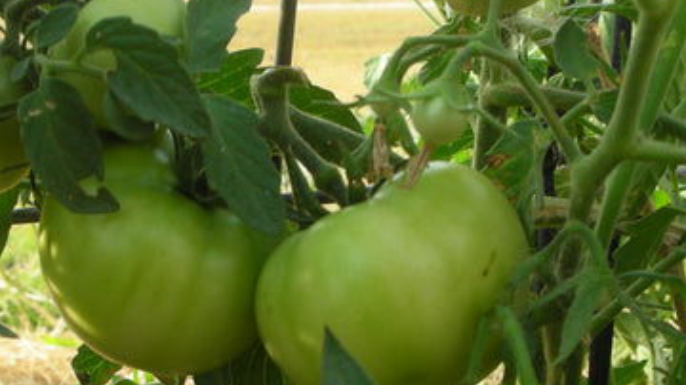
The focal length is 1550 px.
Give me the range from the camera to the green tomato located at (395, 284). No need to be exact. Use a full sentence.
=> The green tomato located at (395, 284) has a depth from the camera of 19 inches.
What depth would a depth sensor at the camera report for point (349, 319)? No need to be exact. Use a full sentence.
=> Relative to the camera, point (349, 319) sits at a depth of 19 inches.
What is the distance between point (71, 229) and the green tomato located at (395, 284), measured point to point? No need to be exact. Use a full sentence.
=> As the crow flies, point (71, 229) to the green tomato located at (395, 284) is 4 inches.
In this photo, does point (353, 271) lie less than 30 inches from the point the shot was taken from? Write 1 for yes and 0 for no.
=> 1
what is distance of point (303, 277) to the camera
No need to be exact. Use a full sentence.
=> From the viewpoint of this photo, point (303, 277) is 19 inches away.
camera to point (71, 229) distance pls
No need to be exact. Use a full sentence.
=> Looking through the camera, point (71, 229) is about 20 inches away.
